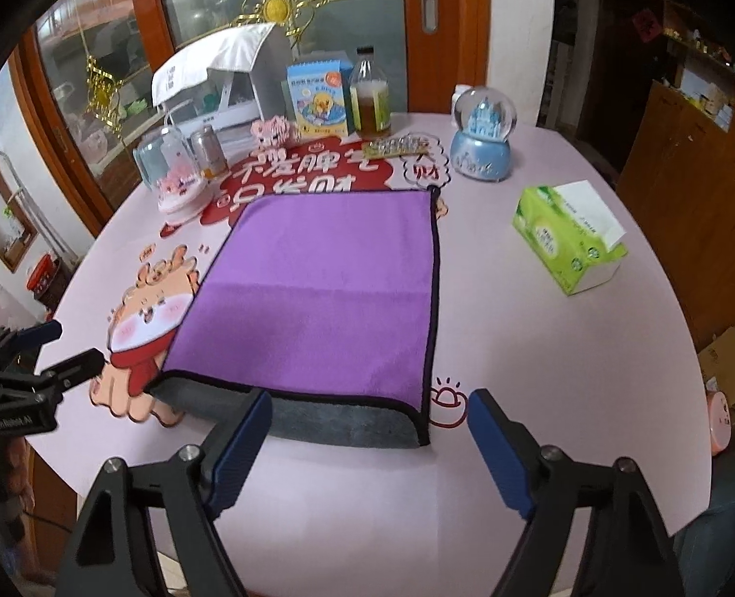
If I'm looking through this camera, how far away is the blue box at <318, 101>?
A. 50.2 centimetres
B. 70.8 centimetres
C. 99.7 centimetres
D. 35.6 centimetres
A
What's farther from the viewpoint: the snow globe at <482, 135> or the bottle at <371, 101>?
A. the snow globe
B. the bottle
B
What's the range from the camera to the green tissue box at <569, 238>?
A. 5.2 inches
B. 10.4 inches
B
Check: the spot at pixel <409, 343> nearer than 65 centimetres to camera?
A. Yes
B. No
A
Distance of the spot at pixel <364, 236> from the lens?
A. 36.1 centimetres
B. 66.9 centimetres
A
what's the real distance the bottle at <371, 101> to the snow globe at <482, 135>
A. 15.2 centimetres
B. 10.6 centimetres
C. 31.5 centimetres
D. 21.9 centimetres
D
